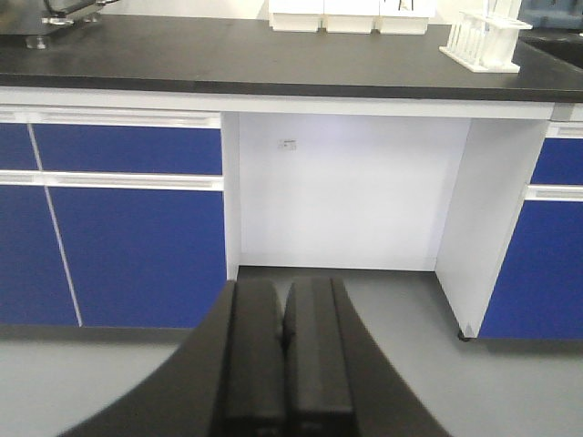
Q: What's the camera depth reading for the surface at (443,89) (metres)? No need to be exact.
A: 0.86 metres.
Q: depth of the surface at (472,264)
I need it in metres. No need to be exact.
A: 1.19 metres.
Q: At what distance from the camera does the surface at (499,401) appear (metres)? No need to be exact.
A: 1.07 metres.
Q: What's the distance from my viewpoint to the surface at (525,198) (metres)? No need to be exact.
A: 0.98 metres.
